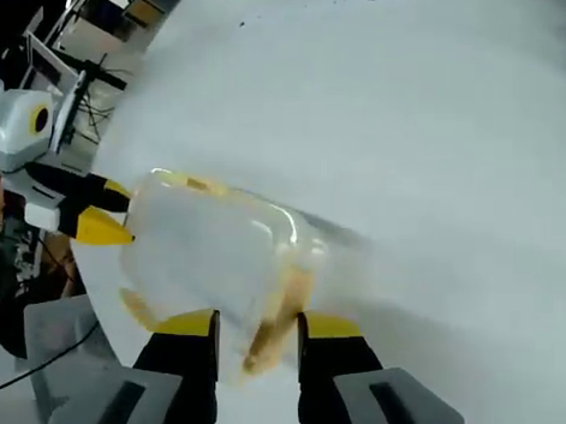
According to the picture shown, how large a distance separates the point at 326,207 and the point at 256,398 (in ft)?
0.572

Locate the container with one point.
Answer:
(208,251)

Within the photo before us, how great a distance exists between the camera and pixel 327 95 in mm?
211

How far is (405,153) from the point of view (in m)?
0.166

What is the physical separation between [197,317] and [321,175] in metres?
0.140

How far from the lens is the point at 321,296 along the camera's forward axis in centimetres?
17.7

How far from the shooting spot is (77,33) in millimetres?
3227

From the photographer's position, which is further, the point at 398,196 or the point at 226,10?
the point at 226,10

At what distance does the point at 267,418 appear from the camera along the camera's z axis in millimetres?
167

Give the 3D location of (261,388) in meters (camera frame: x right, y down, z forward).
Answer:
(-0.014, 0.151, 0.179)

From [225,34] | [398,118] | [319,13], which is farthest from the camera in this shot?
[225,34]

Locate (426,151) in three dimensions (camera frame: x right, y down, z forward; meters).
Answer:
(0.103, -0.041, 0.157)

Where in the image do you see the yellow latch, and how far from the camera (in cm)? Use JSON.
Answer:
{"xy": [274, 311], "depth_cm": 11.2}

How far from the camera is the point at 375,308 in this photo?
154mm

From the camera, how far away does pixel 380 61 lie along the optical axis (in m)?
0.188

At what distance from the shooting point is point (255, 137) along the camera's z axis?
245 mm

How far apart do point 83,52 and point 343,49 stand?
6672 millimetres

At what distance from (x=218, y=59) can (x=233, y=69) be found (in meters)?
0.058

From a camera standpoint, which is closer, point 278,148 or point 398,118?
point 398,118
